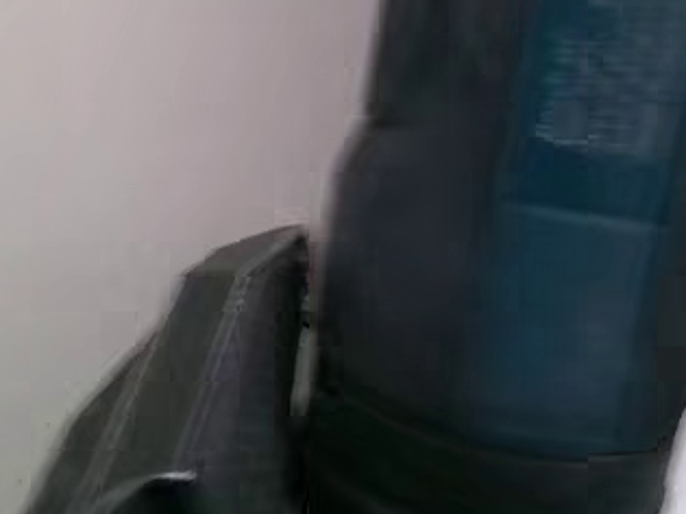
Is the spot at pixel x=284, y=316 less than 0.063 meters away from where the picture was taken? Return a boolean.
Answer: false
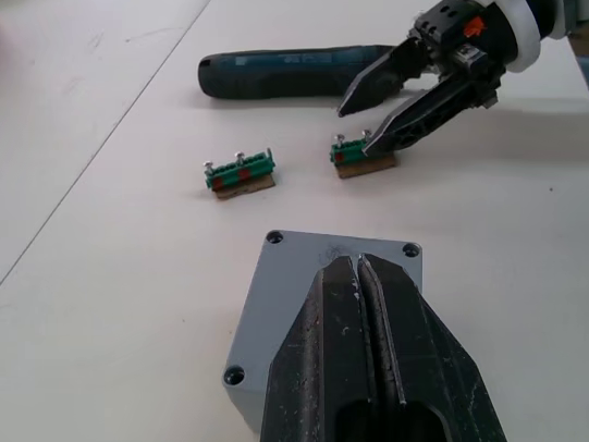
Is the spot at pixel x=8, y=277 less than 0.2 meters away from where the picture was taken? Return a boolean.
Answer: false
